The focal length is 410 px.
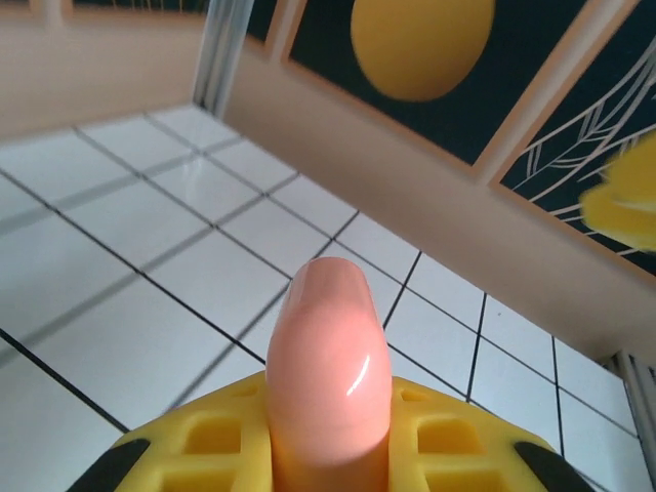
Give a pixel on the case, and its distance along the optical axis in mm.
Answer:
(328, 359), 60 mm

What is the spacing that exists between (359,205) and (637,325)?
1.372ft

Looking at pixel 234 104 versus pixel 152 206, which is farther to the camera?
pixel 234 104

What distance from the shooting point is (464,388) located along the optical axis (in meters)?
0.388

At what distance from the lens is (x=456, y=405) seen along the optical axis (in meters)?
0.072

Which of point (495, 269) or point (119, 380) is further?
point (495, 269)

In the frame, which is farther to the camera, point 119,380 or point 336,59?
point 336,59

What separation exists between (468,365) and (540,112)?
31.7 cm

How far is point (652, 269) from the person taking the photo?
1.674ft

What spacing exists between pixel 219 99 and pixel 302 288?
644 millimetres

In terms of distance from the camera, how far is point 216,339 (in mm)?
319

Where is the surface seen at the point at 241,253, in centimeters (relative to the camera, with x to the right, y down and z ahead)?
(-8.4, 0.5, 40.4)

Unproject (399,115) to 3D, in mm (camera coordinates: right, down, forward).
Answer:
(101, -184, 559)

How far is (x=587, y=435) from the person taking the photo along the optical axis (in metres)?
0.408

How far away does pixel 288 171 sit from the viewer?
566 millimetres

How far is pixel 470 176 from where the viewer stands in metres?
0.554

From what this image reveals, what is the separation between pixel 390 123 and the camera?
1.866ft

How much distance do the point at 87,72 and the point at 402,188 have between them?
1.391 ft
